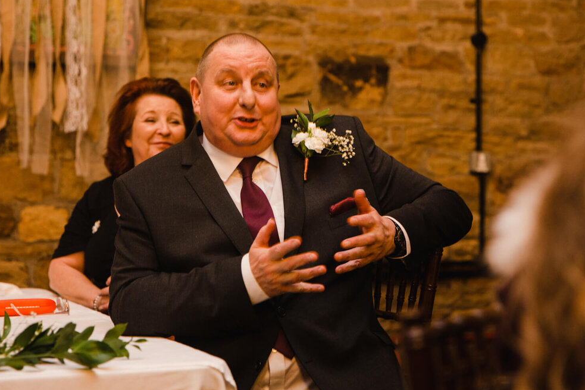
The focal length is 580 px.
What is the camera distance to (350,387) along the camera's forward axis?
176cm

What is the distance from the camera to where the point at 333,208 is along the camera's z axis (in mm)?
1945

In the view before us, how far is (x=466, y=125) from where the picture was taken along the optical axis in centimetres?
397

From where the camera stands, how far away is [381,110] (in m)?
3.84

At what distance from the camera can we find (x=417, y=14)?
12.8 ft

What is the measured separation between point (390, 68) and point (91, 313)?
104 inches

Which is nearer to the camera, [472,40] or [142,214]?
[142,214]

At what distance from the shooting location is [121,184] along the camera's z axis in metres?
1.93

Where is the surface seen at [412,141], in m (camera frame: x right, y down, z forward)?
(0.80, -0.36, 3.89)

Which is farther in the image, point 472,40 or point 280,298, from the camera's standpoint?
point 472,40

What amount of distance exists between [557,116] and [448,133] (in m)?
0.85

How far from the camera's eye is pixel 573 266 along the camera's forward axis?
0.63 m

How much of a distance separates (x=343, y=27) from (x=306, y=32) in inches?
10.0

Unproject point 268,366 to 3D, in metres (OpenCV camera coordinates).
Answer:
(-0.07, 0.52, 1.77)

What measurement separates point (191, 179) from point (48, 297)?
781mm

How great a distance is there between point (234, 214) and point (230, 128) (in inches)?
13.1

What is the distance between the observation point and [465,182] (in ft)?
13.0

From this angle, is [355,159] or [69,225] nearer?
[355,159]

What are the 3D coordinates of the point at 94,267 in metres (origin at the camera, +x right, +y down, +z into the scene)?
(-0.90, 0.33, 2.65)

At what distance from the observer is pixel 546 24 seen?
411 cm

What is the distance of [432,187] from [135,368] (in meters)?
1.33

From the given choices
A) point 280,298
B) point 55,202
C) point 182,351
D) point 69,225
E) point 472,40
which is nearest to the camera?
point 182,351

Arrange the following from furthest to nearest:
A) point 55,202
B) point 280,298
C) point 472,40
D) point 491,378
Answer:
point 472,40 > point 55,202 > point 280,298 > point 491,378
